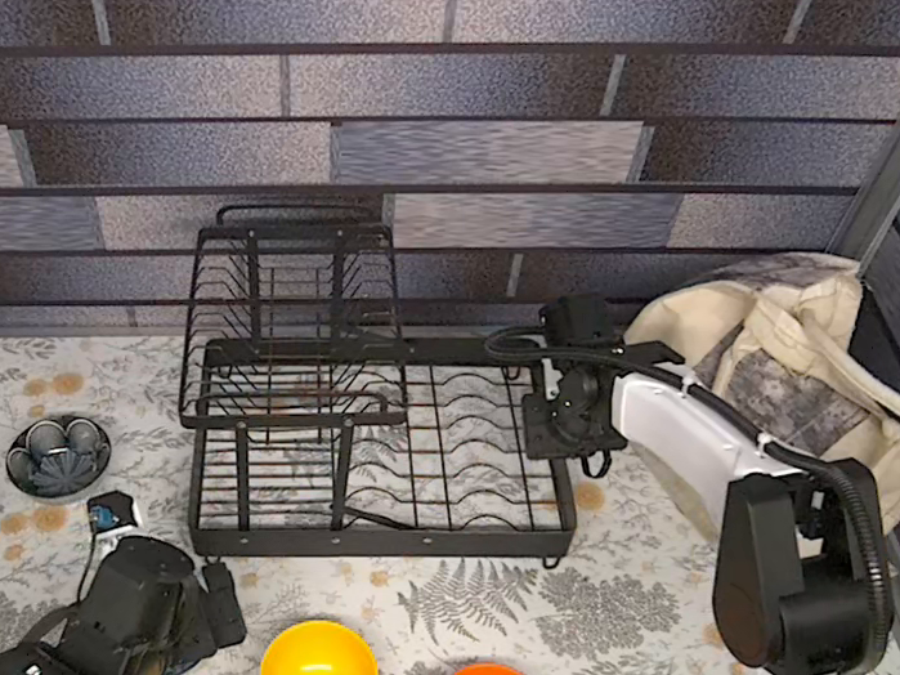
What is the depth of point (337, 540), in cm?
96.6
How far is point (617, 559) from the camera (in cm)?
102.4
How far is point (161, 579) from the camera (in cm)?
62.5
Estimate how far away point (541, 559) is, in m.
1.002
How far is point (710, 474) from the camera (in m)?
0.661
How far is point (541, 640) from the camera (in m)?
0.963
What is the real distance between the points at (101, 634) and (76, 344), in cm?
67.7
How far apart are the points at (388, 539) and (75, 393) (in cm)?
45.9
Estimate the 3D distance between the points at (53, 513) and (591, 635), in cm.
60.2
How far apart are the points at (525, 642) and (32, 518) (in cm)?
55.7
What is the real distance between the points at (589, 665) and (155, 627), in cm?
50.5
